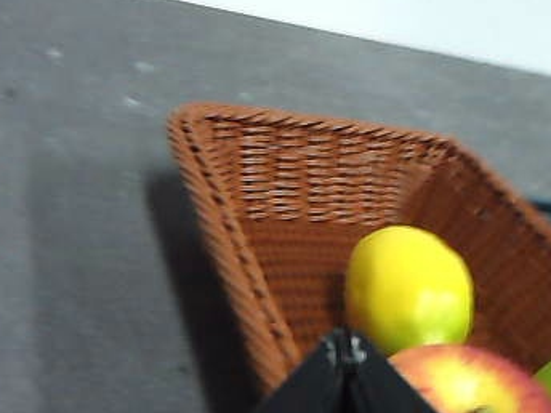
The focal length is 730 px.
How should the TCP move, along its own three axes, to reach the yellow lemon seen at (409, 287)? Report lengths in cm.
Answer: 2.6 cm to the right, 6.3 cm down, 15.4 cm forward.
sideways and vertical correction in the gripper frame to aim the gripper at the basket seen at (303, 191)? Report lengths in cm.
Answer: 2.4 cm to the left, 6.5 cm down.
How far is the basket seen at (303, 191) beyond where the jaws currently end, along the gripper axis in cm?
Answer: About 28.2 cm.
